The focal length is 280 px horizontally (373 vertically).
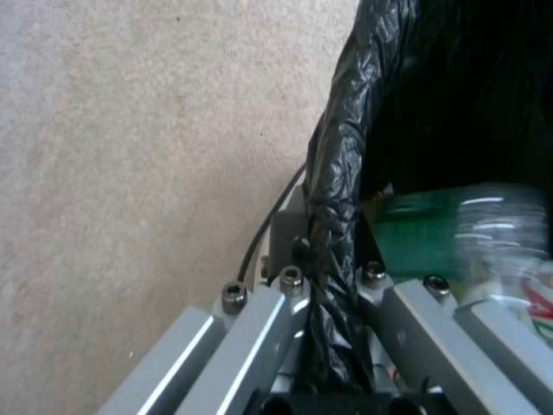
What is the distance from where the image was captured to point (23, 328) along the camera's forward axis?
0.259 metres

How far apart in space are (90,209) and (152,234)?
6.6cm

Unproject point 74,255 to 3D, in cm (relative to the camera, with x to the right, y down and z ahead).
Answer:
(-20.3, 3.4, 28.2)

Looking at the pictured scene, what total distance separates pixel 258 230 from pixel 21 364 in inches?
9.56

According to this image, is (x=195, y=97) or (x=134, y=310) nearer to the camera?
(x=134, y=310)

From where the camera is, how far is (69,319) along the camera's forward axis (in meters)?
0.270

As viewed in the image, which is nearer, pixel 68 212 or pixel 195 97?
pixel 68 212

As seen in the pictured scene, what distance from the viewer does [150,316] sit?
0.289m

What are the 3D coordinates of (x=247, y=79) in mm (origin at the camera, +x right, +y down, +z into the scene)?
(-37, -134, 385)

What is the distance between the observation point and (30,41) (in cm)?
31.4

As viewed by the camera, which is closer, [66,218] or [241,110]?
[66,218]

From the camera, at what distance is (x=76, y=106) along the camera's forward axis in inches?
12.31

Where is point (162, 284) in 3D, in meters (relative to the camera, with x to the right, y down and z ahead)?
(-0.120, 0.059, 0.299)

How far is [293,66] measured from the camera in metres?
0.413

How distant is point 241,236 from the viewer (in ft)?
1.102

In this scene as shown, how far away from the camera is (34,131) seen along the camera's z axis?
0.295 meters

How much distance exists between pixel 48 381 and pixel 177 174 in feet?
0.624

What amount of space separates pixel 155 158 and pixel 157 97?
6.0 cm

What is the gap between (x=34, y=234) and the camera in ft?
0.909

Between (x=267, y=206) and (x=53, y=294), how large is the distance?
230 mm

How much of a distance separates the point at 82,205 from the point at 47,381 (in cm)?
12.7
